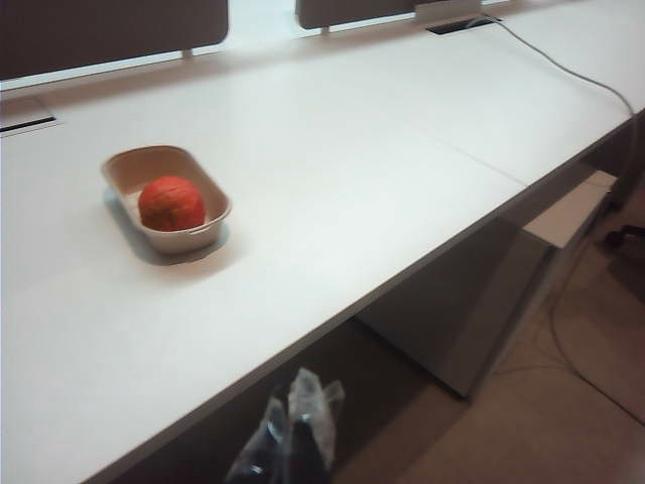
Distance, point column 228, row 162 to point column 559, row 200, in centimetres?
72.8 cm

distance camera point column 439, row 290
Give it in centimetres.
113.5 cm

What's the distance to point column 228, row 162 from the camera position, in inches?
27.3 in

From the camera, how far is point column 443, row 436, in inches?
48.3 in

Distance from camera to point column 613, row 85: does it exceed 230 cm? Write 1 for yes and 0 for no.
0

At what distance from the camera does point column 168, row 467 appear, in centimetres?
107.7 cm

